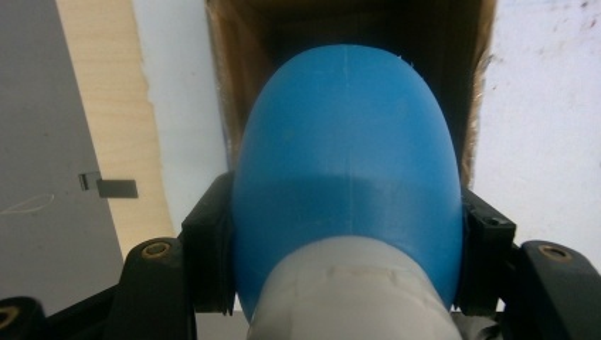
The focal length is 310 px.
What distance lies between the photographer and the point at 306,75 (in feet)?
0.267

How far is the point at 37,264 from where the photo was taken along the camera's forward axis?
100.7cm

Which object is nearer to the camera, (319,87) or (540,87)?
(319,87)

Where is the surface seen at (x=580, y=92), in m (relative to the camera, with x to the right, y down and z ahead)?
(0.239, -0.065, 0.258)

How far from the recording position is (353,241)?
0.065 m

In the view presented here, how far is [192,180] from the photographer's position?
30.7 cm

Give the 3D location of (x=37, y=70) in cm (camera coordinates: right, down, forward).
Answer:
(-71.2, -27.1, 82.9)

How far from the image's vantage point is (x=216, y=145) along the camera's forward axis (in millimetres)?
294

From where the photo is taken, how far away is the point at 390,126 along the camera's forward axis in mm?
74

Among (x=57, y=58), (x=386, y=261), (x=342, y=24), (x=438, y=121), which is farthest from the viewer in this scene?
(x=57, y=58)

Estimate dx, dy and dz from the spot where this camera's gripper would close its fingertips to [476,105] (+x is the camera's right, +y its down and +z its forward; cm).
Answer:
(5.5, -3.0, 0.0)

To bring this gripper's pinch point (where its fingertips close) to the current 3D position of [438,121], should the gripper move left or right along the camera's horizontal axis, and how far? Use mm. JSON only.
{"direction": "right", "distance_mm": 26}

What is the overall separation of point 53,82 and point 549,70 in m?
1.069

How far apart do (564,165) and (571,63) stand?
8.9cm

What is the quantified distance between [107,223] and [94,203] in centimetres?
7.2

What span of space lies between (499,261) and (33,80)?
3.685 feet

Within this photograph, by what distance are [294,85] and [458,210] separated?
53 millimetres

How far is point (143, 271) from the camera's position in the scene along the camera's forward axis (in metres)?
0.061

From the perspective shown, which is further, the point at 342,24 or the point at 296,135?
the point at 342,24

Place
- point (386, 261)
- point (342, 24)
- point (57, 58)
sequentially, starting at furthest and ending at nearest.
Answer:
point (57, 58)
point (342, 24)
point (386, 261)

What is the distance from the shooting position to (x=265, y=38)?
0.654 feet

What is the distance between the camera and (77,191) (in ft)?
3.013

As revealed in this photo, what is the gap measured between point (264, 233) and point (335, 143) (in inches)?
1.06

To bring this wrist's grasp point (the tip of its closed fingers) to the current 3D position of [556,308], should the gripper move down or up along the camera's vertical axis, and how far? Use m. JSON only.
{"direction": "down", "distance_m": 0.017}

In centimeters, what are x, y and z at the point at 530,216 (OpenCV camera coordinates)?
(22.2, 4.5, 29.2)

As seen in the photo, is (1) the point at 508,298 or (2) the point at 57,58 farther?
(2) the point at 57,58

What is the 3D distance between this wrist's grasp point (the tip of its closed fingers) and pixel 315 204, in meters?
0.043
